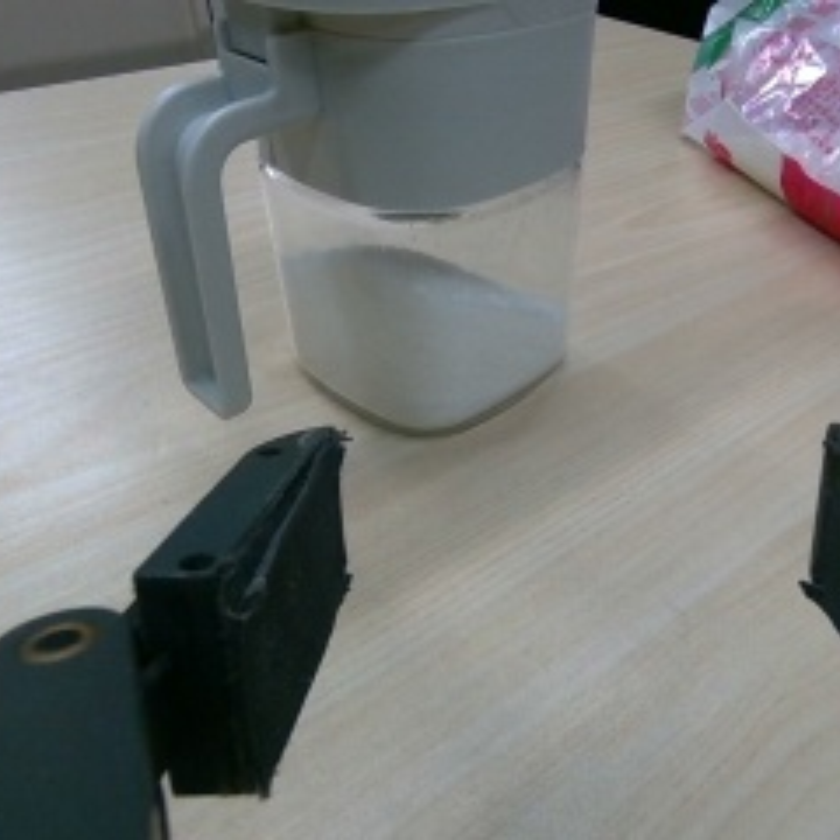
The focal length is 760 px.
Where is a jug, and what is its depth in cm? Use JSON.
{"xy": [404, 99], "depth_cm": 15.0}
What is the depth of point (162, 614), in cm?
6.6
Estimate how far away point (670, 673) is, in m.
0.157
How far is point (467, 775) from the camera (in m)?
0.140
